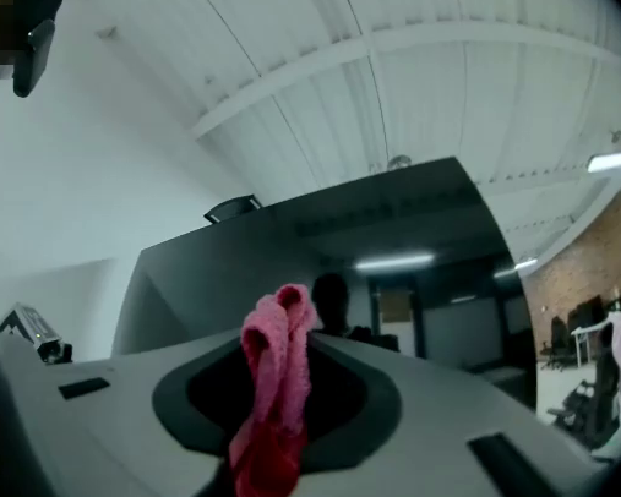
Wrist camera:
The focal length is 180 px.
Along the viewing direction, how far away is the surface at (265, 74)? Roughly 0.931 m.
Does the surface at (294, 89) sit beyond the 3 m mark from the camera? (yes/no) No
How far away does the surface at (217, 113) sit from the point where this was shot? 1.039 m or so.
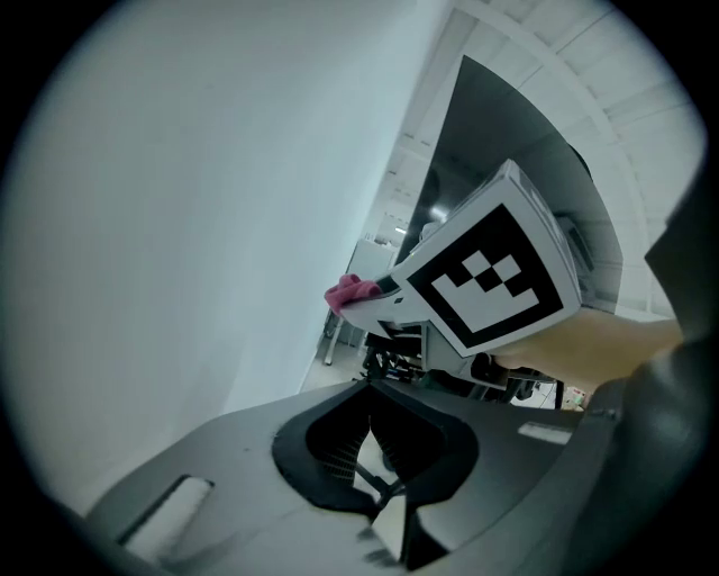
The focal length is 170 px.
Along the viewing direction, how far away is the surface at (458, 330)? Roughly 0.100 m.
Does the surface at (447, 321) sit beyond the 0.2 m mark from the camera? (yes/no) No
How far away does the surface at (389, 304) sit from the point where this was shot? 0.143 m or so.
